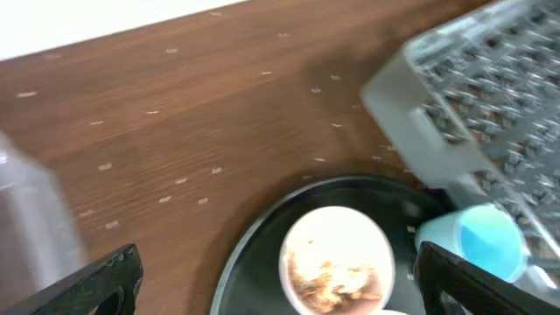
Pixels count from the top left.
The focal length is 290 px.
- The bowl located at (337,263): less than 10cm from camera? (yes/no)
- no
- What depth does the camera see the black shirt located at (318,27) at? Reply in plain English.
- I can't spot any black shirt.
